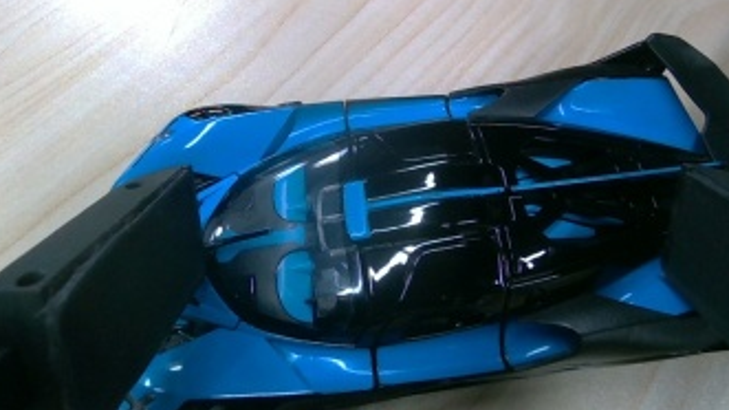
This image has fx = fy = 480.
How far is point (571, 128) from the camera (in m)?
0.104
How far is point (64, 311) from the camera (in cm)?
5.4
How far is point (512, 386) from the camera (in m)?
0.106
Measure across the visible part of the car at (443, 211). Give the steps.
True size ~ 6.2 cm
Edges: (426, 95), (470, 383)
Apparent size = sqrt((470 - 426)**2 + (383 - 95)**2) = 291 px
